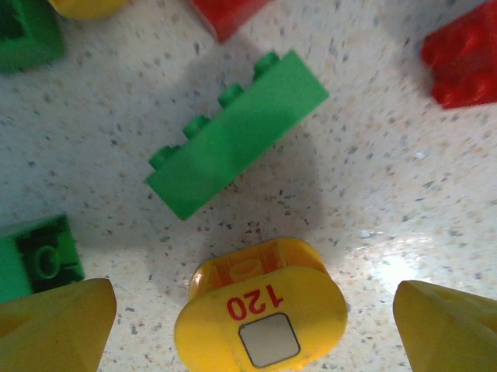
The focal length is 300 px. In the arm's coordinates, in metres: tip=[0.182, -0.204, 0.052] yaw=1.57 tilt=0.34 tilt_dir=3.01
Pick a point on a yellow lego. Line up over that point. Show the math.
Yellow lego: pixel (265, 310)
Spot straight below the gripper: (251, 279)
Error right in the picture ≈ 0.005 m
Error up in the picture ≈ -0.011 m
Picture right, in the arm's axes = (cos(yaw), sin(yaw)) = (cos(1.57), sin(1.57)) = (0.001, 1.000)
Picture up, in the arm's axes = (-sin(yaw), cos(yaw)) = (-1.000, 0.001)
Move = error right · picture right + error up · picture up = 0.005 · (0.001, 1.000) + (-0.011) · (-1.000, 0.001) = (0.011, 0.005) m
Target = tip + move = (0.182, -0.204) + (0.011, 0.005) = (0.193, -0.199) m
Distance to move = √(0.011² + 0.005²) = 0.012 m
Already lined up (within 0.02 m)? 0.012 < 0.02, so yes
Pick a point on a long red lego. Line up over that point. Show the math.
Long red lego: pixel (460, 52)
Spot straight below the gripper: (251, 279)
Error right in the picture ≈ 0.072 m
Error up in the picture ≈ 0.078 m
Picture right, in the arm's axes = (cos(yaw), sin(yaw)) = (cos(1.57), sin(1.57)) = (0.001, 1.000)
Picture up, in the arm's axes = (-sin(yaw), cos(yaw)) = (-1.000, 0.001)
Move = error right · picture right + error up · picture up = 0.072 · (0.001, 1.000) + 0.078 · (-1.000, 0.001) = (-0.078, 0.072) m
Target = tip + move = (0.182, -0.204) + (-0.078, 0.072) = (0.104, -0.132) m
Distance to move = √((-0.078)² + 0.072²) = 0.106 m
Already lined up (within 0.02 m)? 0.106 ≥ 0.02, so no
